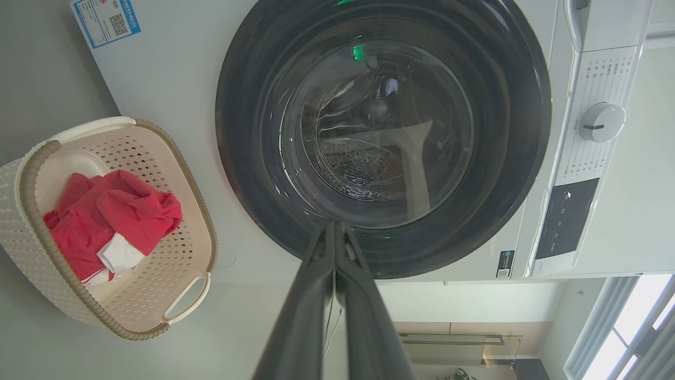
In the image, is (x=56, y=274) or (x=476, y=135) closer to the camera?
(x=56, y=274)

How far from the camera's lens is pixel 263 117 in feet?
1.195

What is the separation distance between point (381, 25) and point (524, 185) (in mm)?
282

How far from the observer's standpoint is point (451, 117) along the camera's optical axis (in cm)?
37.8

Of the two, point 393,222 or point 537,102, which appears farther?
point 393,222

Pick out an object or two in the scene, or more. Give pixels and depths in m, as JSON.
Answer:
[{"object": "basket", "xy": [184, 173], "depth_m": 0.400}, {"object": "door", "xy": [379, 131], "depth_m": 0.414}]

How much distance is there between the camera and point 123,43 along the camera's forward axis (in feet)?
1.110

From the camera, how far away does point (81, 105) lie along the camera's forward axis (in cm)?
38.6

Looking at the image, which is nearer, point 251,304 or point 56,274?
point 56,274

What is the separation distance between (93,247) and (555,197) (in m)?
0.637

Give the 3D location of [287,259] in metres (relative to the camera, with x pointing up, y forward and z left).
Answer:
(-0.110, 0.502, 0.099)

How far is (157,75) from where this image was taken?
0.356 metres

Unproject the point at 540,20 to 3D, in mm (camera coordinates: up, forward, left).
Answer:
(212, 284, -234)

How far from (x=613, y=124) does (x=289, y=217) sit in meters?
0.475

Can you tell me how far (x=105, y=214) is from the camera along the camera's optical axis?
28.5 cm

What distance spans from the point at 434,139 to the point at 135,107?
1.502 feet

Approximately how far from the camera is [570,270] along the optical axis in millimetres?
459

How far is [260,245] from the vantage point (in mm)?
489
